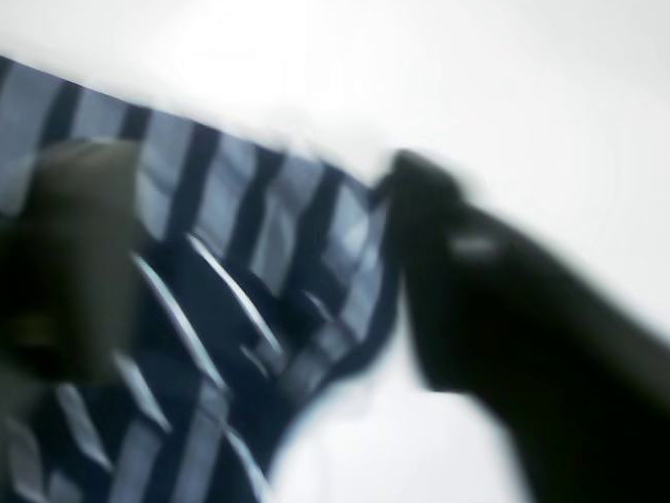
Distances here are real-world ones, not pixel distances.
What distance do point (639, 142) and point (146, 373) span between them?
0.24 metres

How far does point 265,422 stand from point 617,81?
0.715ft

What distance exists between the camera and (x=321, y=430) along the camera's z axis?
0.26 metres

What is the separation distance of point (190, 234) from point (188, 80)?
0.06 metres

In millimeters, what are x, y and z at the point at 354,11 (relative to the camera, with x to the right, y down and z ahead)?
(7, -98, 228)

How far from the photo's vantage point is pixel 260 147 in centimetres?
22.4

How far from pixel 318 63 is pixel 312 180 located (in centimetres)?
4.8

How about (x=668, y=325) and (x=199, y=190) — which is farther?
(x=668, y=325)

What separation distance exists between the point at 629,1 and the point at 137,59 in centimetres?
21.3

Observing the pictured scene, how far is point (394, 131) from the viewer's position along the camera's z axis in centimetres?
24.2

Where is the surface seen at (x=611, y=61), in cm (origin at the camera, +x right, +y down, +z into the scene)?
(12.0, -8.4, 26.2)

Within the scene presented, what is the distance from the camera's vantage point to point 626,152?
273 millimetres

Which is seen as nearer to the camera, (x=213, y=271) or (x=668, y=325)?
(x=213, y=271)

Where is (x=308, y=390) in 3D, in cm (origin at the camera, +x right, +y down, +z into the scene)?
(-1.3, 6.2, 25.3)

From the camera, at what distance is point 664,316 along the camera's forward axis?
0.29 metres

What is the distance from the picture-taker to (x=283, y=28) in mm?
221

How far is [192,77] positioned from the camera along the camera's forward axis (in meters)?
0.21

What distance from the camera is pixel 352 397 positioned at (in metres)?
0.26

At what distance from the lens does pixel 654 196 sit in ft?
0.92
